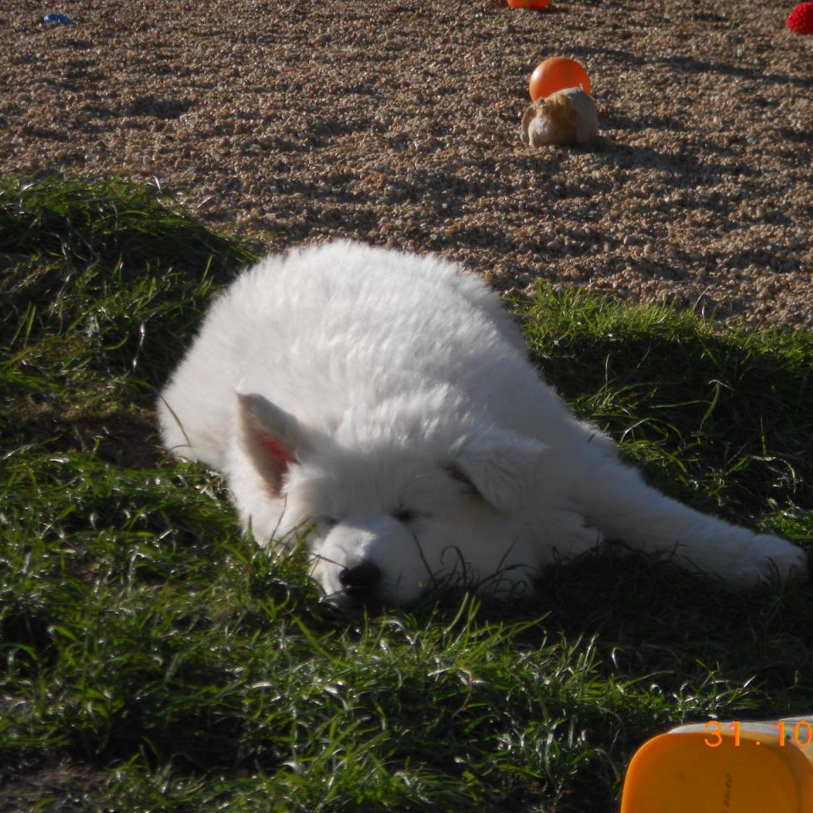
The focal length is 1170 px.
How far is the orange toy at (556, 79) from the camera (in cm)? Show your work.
Edge pixels: (528, 83), (588, 74)
Real size ~ 32.6 cm
Size in the image = sqrt((588 - 528)**2 + (83 - 74)**2) = 61 px
Depth = focal length * real size / size in the image = 1170 * 32.6 / 61 = 625.3 cm
